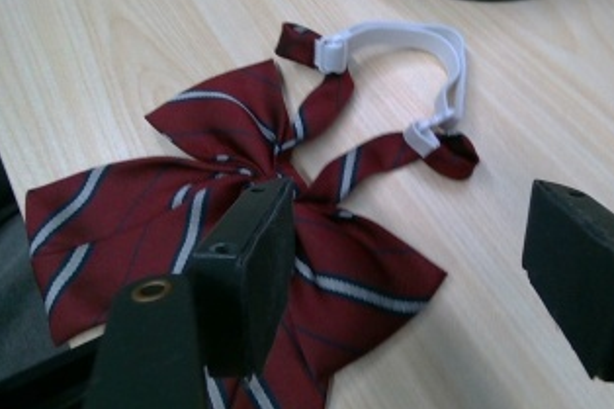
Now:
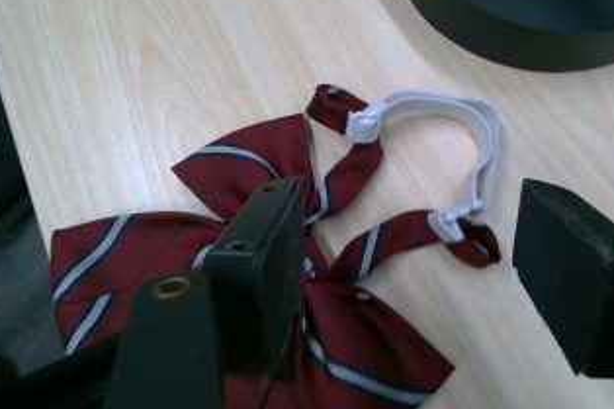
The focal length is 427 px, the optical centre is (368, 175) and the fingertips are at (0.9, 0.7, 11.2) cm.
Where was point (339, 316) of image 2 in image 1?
[323, 230]
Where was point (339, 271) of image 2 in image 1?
[319, 192]
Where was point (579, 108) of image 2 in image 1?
[539, 30]
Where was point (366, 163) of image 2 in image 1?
[338, 93]
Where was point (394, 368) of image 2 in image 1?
[385, 280]
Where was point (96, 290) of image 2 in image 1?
[74, 241]
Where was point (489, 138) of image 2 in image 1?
[455, 59]
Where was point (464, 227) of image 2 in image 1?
[439, 135]
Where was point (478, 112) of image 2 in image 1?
[441, 37]
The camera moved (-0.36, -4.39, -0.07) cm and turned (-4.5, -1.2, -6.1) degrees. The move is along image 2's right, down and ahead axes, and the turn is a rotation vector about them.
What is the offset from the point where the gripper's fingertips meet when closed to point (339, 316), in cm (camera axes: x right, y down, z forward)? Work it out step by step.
Same point in image 1: (323, 230)
Lens distortion: small
Corrected for the turn = (323, 230) rotated by (4.5, 1.2, 6.1) degrees = (329, 192)
Disparity in y = 192 - 316 = -124 px
Pixels from centre = 192 - 175 = 17 px
Depth = (focal length * move down - pixels from centre * move ahead) / disparity = (427 * (-4.39) - 17 * (-0.07)) / (-124) = (-1874.53 - (-1.19)) / (-124) = -1873.34 / (-124) = 15.1 cm
Right of the camera = (x - centre x) * depth / focal length = (339 - 368) * 15.1 / 427 = -1.0 cm
Down from the camera = (y - centre y) * depth / focal length = (316 - 175) * 15.1 / 427 = 5.0 cm
From the fingertips = (right, down, depth) - fingertips = (-1.0, 5.0, 15.1) - (0.9, 0.7, 11.2) = (-1.9, 4.3, 3.9) cm
Between the fingers? no
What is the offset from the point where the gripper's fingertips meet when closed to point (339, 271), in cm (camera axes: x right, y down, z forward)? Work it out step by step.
Same point in image 1: (319, 192)
Lens distortion: small
Corrected for the turn = (319, 192) rotated by (4.5, 1.2, 6.1) degrees = (328, 154)
Disparity in y = 154 - 271 = -117 px
Pixels from centre = 154 - 175 = -21 px
Depth = (focal length * move down - pixels from centre * move ahead) / disparity = (427 * (-4.39) - (-21) * (-0.07)) / (-117) = (-1874.53 - 1.47) / (-117) = -1876 / (-117) = 16.0 cm
Right of the camera = (x - centre x) * depth / focal length = (339 - 368) * 16.0 / 427 = -1.1 cm
Down from the camera = (y - centre y) * depth / focal length = (271 - 175) * 16.0 / 427 = 3.6 cm
From the fingertips = (right, down, depth) - fingertips = (-1.1, 3.6, 16.0) - (0.9, 0.7, 11.2) = (-2.0, 2.9, 4.8) cm
Between the fingers? no
